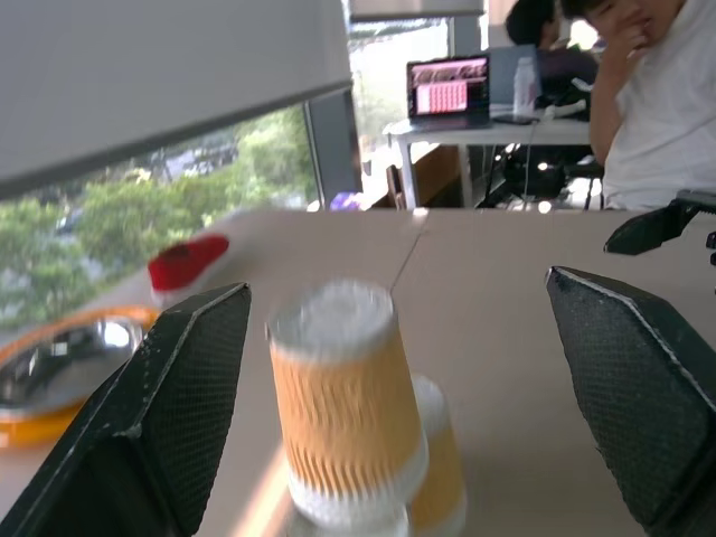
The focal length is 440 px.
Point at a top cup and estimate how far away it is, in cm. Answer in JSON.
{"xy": [348, 415], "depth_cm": 16.8}
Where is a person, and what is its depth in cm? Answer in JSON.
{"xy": [660, 100], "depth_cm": 92.8}
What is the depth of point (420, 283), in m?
0.521
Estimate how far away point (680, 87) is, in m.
0.894
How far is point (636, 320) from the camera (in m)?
0.070
